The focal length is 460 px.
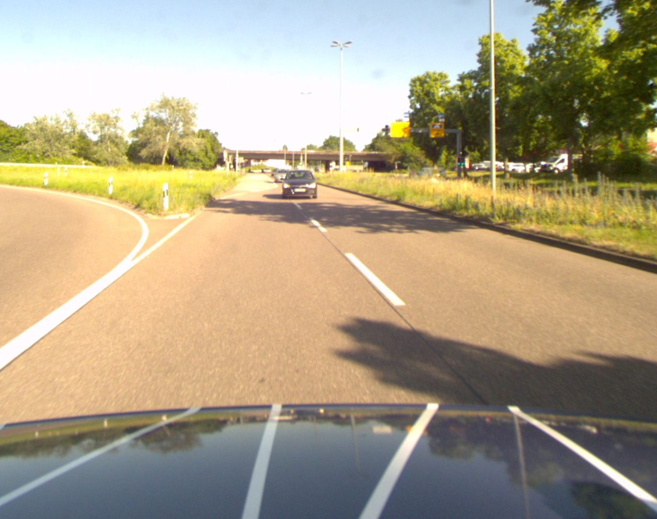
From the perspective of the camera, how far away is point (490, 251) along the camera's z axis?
9289 mm

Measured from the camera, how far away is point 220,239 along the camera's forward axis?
10765 mm

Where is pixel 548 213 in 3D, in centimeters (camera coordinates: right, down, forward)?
(505, -114, 1135)

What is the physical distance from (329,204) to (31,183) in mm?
25016

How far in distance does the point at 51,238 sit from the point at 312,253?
7.38 m

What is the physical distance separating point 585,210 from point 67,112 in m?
81.3

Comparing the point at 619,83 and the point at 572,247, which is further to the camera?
the point at 619,83

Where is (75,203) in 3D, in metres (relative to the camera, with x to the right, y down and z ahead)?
(-12.35, -2.63, 21.10)

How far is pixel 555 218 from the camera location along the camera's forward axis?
11023 millimetres

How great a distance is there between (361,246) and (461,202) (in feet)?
21.3

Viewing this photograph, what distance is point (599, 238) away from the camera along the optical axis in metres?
8.55

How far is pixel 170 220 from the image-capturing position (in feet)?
46.5

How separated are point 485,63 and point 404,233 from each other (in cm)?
4839

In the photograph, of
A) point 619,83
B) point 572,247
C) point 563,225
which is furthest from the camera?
point 619,83

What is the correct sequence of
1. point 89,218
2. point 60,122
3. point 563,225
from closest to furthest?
point 563,225, point 89,218, point 60,122

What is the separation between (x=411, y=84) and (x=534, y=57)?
2936cm

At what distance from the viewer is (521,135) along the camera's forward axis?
45760mm

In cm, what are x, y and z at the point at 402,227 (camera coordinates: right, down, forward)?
(193, -92, 1274)

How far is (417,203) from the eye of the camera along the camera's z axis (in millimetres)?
17261

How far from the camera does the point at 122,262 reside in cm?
835

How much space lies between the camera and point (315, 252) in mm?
9246

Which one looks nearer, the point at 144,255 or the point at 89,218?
the point at 144,255

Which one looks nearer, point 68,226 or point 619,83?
point 68,226
